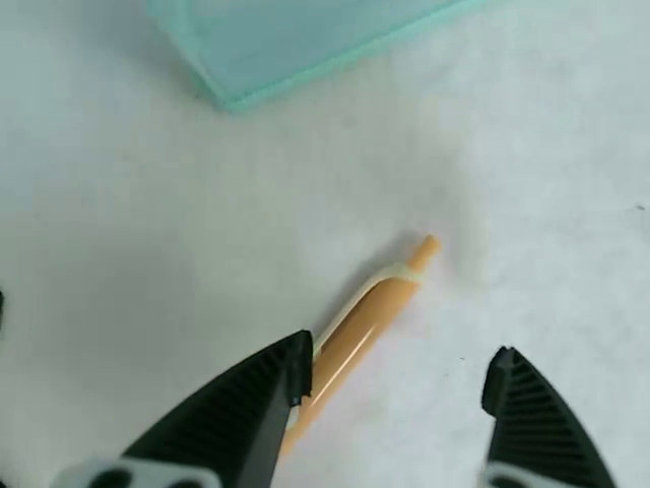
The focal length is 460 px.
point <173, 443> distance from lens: 8.3 cm.
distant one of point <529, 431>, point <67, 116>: Point <67, 116>.
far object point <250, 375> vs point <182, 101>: Point <182, 101>.
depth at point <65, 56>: 15.4 cm.
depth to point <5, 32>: 15.1 cm.
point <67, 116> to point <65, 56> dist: 2.0 cm.
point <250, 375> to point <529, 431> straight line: 5.9 cm.
